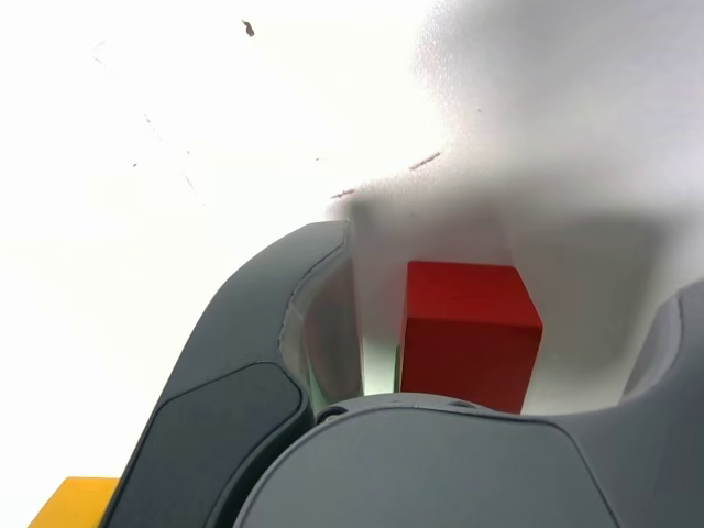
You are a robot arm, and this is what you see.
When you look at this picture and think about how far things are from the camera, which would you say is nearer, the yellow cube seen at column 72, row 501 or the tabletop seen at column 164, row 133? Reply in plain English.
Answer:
That would be the tabletop.
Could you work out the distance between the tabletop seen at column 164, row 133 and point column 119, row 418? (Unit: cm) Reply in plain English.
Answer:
Roughly 16.0 cm.
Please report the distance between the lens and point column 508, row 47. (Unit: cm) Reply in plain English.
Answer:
Roughly 12.8 cm.
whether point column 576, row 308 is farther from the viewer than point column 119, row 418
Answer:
No
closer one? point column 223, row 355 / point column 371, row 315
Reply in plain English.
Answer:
It's point column 223, row 355.
